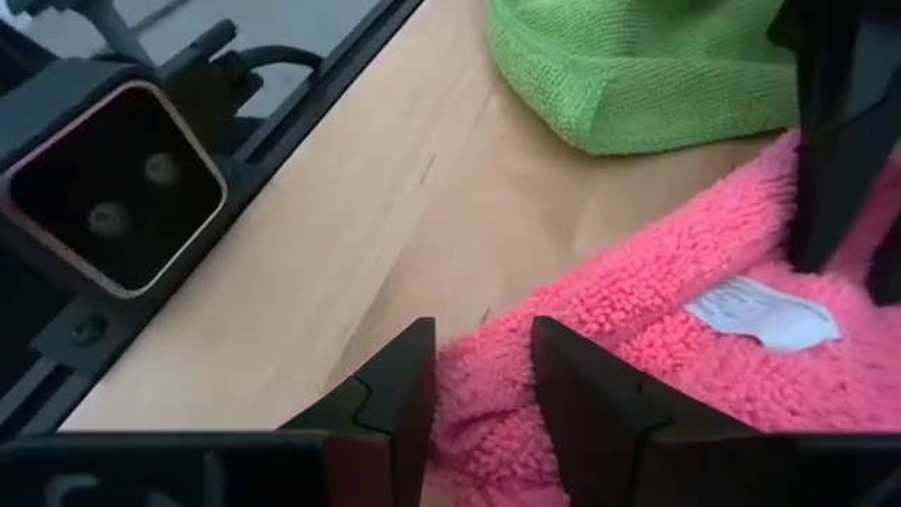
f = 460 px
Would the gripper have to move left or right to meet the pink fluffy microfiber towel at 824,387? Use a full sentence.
To line up with the pink fluffy microfiber towel, the gripper must shift right.
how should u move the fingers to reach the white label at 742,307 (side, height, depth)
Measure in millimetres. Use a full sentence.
The gripper-frame move from the fingertips to the white label at 742,307 is 60 mm to the right, 6 mm up and 1 mm forward.
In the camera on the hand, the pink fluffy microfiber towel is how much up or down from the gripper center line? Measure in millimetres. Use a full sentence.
Aligning the fingers with the pink fluffy microfiber towel, as seen in the wrist camera, takes a vertical move of 6 mm down.
